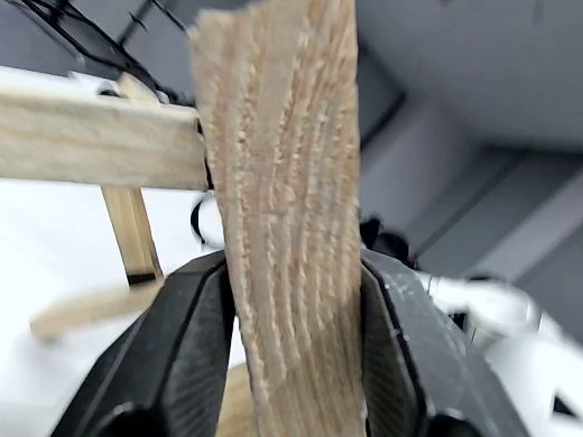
What's the z-distance of the leg at 70,136 from the camera? No need to be exact.
Approximately 0.09m.
Does point 24,351 appear closer to the camera than point 257,247 in this picture? (Y/N)
N.
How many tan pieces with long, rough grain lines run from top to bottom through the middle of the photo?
There is one such piece.
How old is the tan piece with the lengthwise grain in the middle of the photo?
Can't tell from the photo.
Report the depth value at point 342,436. No need to be exact.
Approximately 0.08m.
How far do you reckon point 218,257 is from the leg at 70,136? No need to be exact.
Approximately 0.05m.
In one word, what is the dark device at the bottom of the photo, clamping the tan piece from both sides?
Gripper
